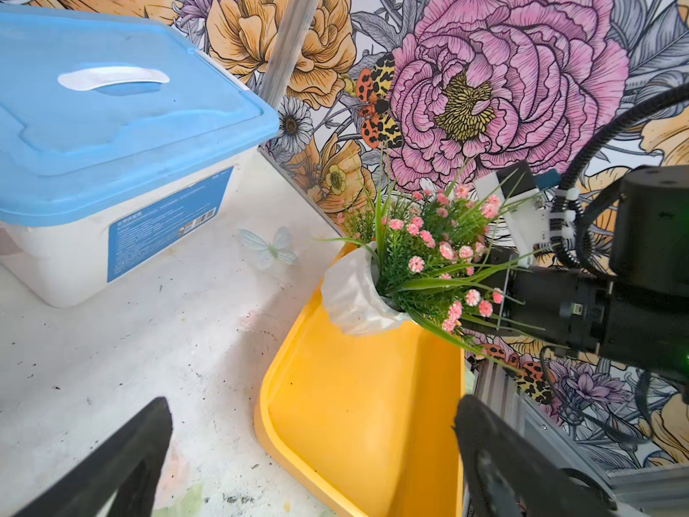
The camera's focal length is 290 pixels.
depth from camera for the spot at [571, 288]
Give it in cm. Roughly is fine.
23 centimetres
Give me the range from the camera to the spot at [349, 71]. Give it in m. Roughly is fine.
0.57 metres
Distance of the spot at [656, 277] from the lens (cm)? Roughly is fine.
19 centimetres
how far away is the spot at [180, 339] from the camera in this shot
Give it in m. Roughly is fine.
0.34 metres
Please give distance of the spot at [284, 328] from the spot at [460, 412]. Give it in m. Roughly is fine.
0.35 metres
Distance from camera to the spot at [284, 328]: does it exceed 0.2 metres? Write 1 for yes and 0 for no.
1
